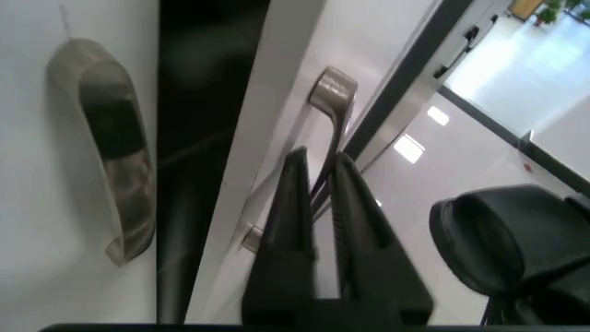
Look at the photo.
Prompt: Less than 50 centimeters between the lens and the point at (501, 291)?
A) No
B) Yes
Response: B) Yes

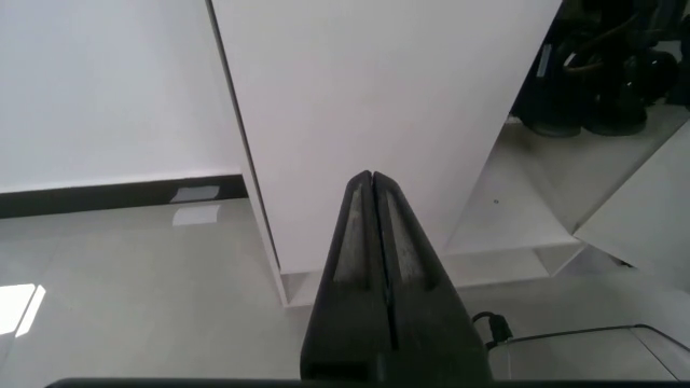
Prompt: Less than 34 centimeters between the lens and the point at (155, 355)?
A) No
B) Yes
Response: A) No

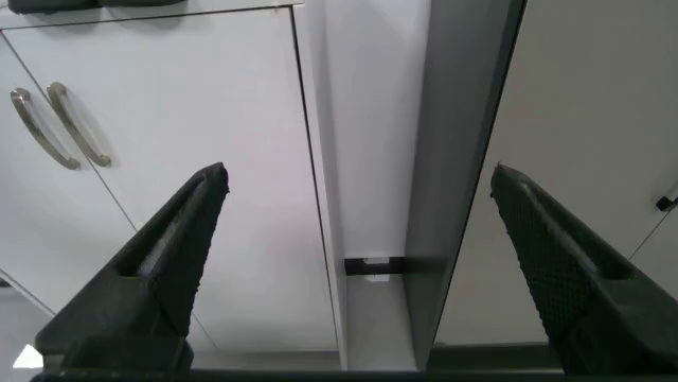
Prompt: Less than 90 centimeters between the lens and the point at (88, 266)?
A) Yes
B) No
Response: A) Yes

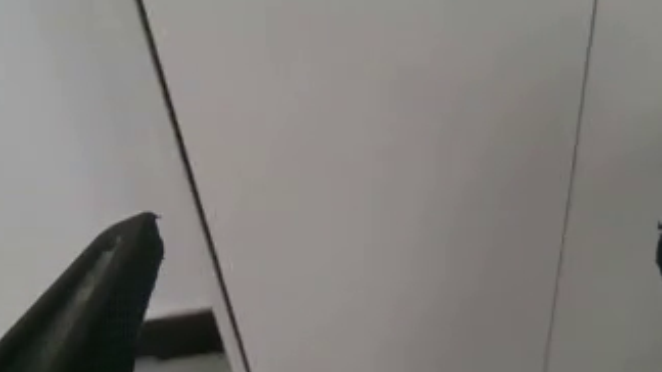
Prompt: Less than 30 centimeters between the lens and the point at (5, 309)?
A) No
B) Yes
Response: A) No

